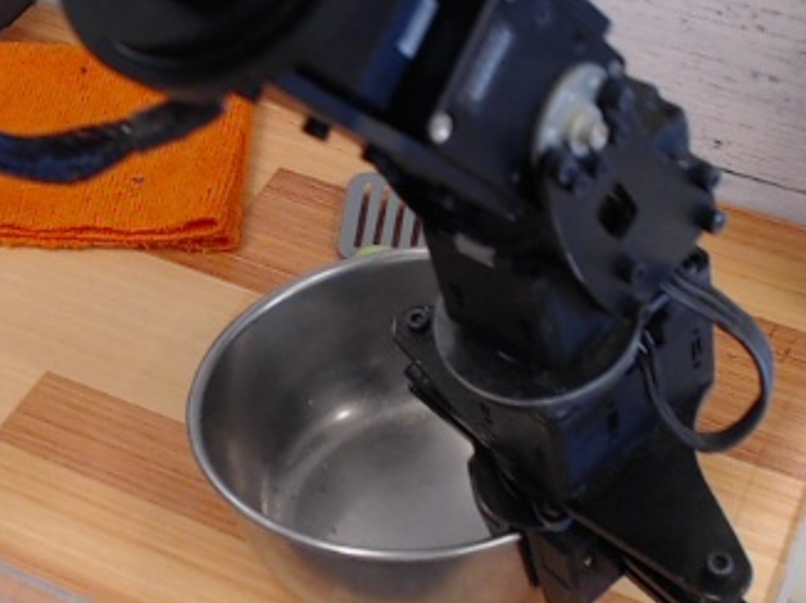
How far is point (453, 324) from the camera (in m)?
0.290
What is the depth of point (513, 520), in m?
0.350
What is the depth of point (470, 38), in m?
0.205
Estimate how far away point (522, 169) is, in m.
0.228
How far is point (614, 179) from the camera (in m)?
0.238
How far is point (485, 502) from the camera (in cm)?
34.9
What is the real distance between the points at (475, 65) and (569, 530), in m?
0.148
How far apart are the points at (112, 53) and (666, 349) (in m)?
0.160
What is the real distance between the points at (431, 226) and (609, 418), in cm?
6.6
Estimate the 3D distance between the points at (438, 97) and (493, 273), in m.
0.061
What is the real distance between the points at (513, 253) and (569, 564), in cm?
9.7
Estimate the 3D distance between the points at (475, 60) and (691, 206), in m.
0.076
